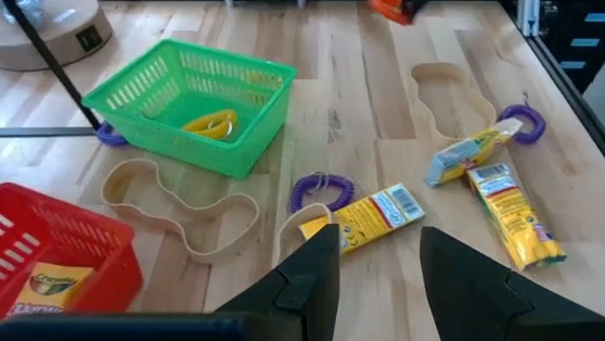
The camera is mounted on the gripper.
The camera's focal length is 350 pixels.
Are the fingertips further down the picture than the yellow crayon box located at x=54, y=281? no
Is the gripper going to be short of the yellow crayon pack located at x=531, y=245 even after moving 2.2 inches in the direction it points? yes
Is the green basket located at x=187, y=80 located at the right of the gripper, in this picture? no
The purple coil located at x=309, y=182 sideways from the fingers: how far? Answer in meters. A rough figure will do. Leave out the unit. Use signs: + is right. -0.04
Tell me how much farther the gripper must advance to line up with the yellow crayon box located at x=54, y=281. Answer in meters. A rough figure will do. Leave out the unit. 0.10
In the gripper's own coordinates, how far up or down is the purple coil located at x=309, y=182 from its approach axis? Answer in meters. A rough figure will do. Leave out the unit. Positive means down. 0.05
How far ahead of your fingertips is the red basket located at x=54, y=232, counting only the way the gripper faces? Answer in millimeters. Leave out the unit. 131
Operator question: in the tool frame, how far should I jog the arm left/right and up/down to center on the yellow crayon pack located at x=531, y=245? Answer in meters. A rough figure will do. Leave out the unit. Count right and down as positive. (0.12, 0.07)
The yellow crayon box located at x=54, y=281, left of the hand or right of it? left
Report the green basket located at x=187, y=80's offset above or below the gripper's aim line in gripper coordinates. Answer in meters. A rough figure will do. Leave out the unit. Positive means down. -0.03
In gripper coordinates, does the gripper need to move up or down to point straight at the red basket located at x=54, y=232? down
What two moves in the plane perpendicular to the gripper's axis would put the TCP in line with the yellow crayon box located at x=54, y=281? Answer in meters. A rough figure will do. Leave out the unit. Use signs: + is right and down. (-0.21, 0.08)
